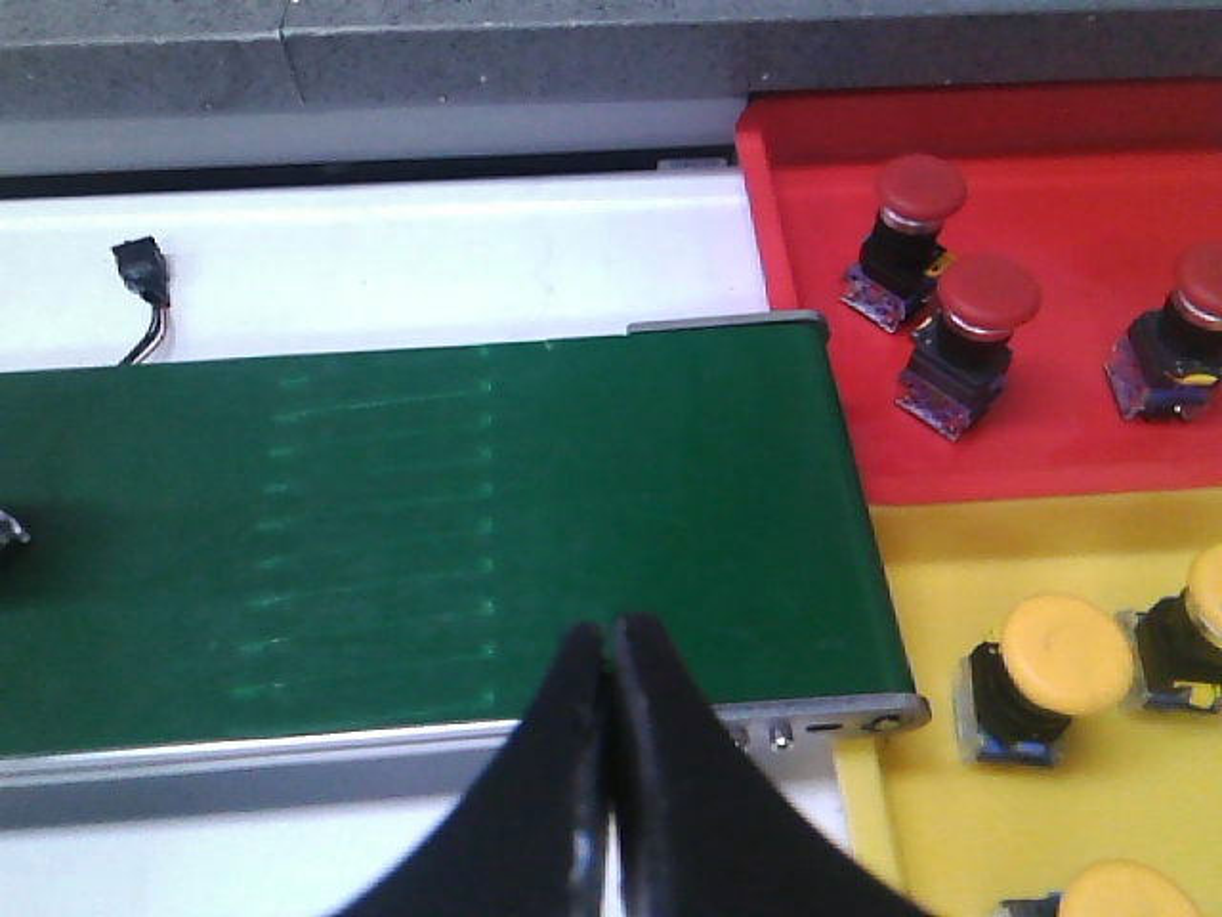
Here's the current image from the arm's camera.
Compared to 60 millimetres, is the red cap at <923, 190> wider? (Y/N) N
